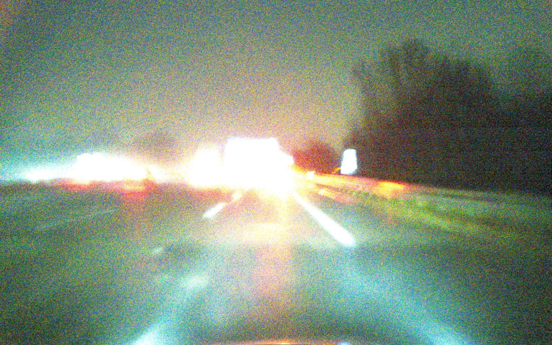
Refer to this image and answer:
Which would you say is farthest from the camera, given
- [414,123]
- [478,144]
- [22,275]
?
[414,123]

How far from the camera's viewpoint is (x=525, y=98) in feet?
65.1

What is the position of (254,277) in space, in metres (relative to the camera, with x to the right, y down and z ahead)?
(-0.38, 1.49, 6.76)

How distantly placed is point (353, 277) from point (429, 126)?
19538mm

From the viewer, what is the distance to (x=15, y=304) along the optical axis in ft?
17.6

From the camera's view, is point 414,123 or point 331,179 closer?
point 414,123

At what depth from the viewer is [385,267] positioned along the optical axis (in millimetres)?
7546

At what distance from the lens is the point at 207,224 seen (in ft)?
43.1

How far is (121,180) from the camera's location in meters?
40.1

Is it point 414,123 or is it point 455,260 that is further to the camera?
point 414,123

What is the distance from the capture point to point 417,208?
663 inches

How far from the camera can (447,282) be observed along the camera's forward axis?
6626 mm

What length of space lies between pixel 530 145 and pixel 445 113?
6.73 m

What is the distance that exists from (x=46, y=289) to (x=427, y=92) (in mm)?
22876

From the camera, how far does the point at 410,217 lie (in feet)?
52.9

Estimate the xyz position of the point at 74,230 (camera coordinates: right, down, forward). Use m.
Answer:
(-5.31, 1.48, 11.95)

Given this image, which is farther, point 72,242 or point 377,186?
point 377,186

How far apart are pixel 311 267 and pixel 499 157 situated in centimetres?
1570

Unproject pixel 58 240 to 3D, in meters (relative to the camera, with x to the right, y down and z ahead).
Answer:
(-4.78, 1.45, 9.98)

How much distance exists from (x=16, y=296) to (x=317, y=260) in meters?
4.47

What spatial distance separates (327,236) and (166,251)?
382cm

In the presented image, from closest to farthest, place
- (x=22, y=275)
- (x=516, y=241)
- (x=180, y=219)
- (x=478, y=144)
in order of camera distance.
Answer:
(x=22, y=275), (x=516, y=241), (x=180, y=219), (x=478, y=144)

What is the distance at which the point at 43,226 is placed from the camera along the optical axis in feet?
41.2
